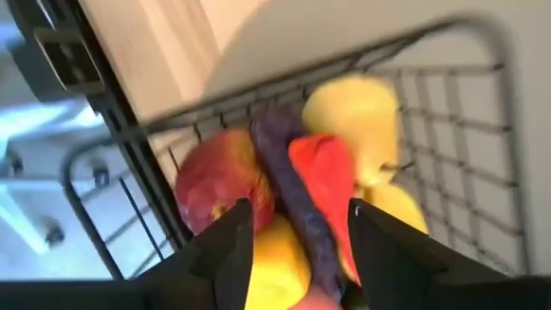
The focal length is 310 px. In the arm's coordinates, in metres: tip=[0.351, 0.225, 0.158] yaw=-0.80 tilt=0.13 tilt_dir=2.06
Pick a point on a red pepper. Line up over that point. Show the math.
Red pepper: pixel (324, 176)
Where the gripper would land: (304, 153)
Offset right in the picture: about 0.012 m
Offset up in the picture: about -0.012 m
Picture right, in the arm's axes = (cos(yaw), sin(yaw)) = (cos(-0.80), sin(-0.80)) = (0.697, -0.717)
Picture up, in the arm's axes = (-sin(yaw), cos(yaw)) = (0.717, 0.697)
Move = offset right * picture right + offset up * picture up = 0.012 * (0.697, -0.717) + (-0.012) * (0.717, 0.697) = (0.000, -0.017) m
Goal = tip + move = (0.351, 0.225) + (0.000, -0.017) = (0.351, 0.208) m
Length of the move = sqrt(0.000^2 + (-0.017)^2) = 0.017 m
Lined up already (within 0.02 m)? 0.017 < 0.02, so yes
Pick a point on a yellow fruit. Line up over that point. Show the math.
Yellow fruit: pixel (358, 111)
Where the gripper would land: (304, 153)
Offset right in the picture: about 0.033 m
Offset up in the picture: about 0.021 m
Picture right, in the arm's axes = (cos(yaw), sin(yaw)) = (cos(-0.80), sin(-0.80)) = (0.697, -0.717)
Picture up, in the arm's axes = (-sin(yaw), cos(yaw)) = (0.717, 0.697)
Move = offset right * picture right + offset up * picture up = 0.033 * (0.697, -0.717) + 0.021 * (0.717, 0.697) = (0.038, -0.009) m
Goal = tip + move = (0.351, 0.225) + (0.038, -0.009) = (0.389, 0.216) m
Length of the move = sqrt(0.038^2 + (-0.009)^2) = 0.039 m
Lined up already (within 0.02 m)? 0.039 >= 0.02, so no
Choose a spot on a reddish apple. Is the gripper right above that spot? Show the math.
Reddish apple: pixel (221, 176)
Where the gripper would land: (304, 153)
Offset right in the picture: about -0.051 m
Offset up in the picture: about -0.018 m
Picture right, in the arm's axes = (cos(yaw), sin(yaw)) = (cos(-0.80), sin(-0.80)) = (0.697, -0.717)
Picture up, in the arm's axes = (-sin(yaw), cos(yaw)) = (0.717, 0.697)
Move = offset right * picture right + offset up * picture up = -0.051 * (0.697, -0.717) + (-0.018) * (0.717, 0.697) = (-0.048, 0.024) m
Goal = tip + move = (0.351, 0.225) + (-0.048, 0.024) = (0.303, 0.249) m
Length of the move = sqrt((-0.048)^2 + 0.024^2) = 0.054 m
Lined up (within 0.02 m)? 0.054 >= 0.02, so no
